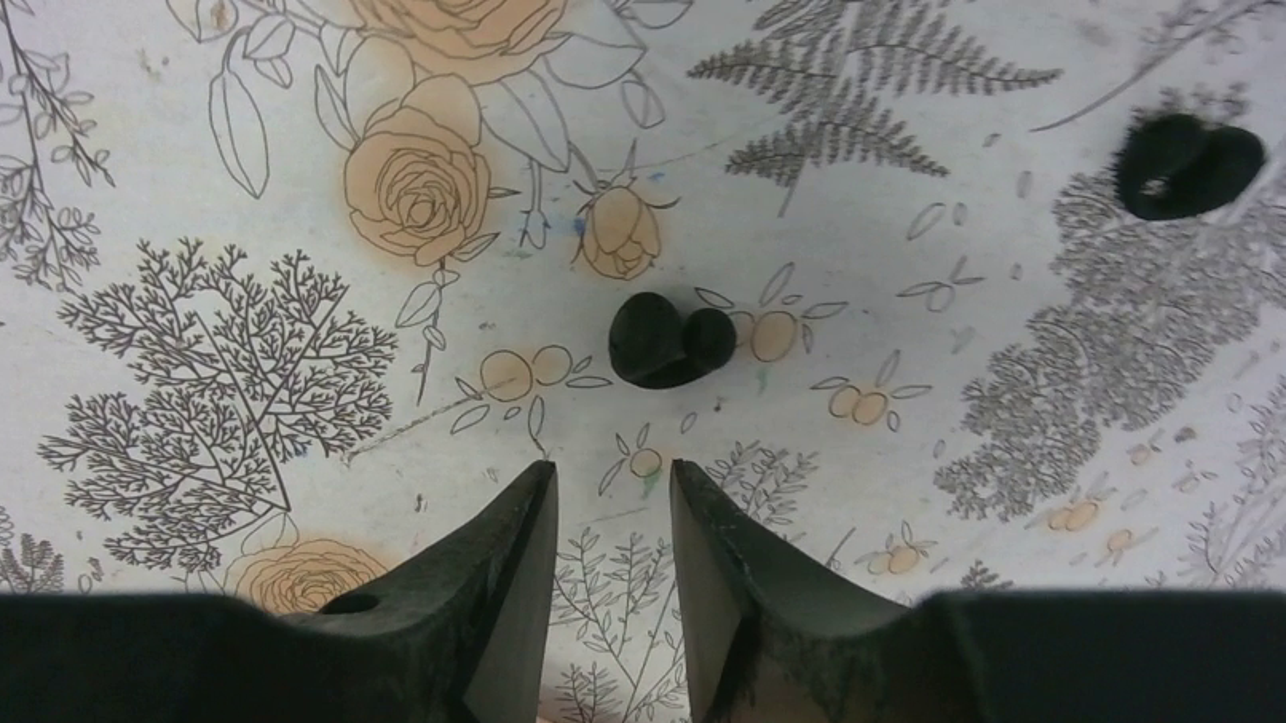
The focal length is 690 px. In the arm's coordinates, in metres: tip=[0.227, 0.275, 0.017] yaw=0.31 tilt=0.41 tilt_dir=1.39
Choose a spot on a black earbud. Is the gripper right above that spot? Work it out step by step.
Black earbud: pixel (667, 350)
Spot straight below the gripper: (599, 435)
Offset right in the image: about 0.013 m
Offset up in the image: about 0.026 m
Image right, in the arm's axes = (cos(yaw), sin(yaw)) = (cos(0.31), sin(0.31)) = (0.952, 0.305)
Image up, in the arm's axes = (-sin(yaw), cos(yaw)) = (-0.305, 0.952)
Move = offset right * image right + offset up * image up = 0.013 * (0.952, 0.305) + 0.026 * (-0.305, 0.952) = (0.004, 0.029) m
New position = tip + move = (0.227, 0.275) + (0.004, 0.029) = (0.231, 0.304) m
Distance to move = sqrt(0.004^2 + 0.029^2) = 0.029 m
Lined up (within 0.02 m)? 0.029 >= 0.02, so no
